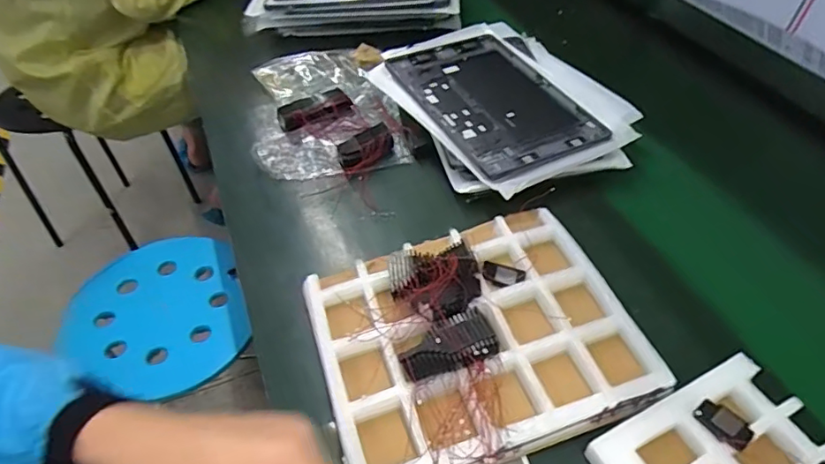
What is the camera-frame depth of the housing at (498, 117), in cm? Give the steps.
Edges: (386, 60), (610, 138)
Physical size across the line of sight ≈ 29.1 cm
Size in the image = √((610 − 386)² + (138 − 60)²) = 237 px
Focal length ≈ 550 px
Depth = focal length × physical size / size in the image = 550 × 29.1 / 237 = 67.5 cm
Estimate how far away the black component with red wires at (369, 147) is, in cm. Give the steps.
Edges: (339, 162), (392, 136)
Physical size across the line of sight ≈ 7.2 cm
Size in the image = √((392 − 339)² + (162 − 136)²) = 59 px
Depth = focal length × physical size / size in the image = 550 × 7.2 / 59 = 67.1 cm
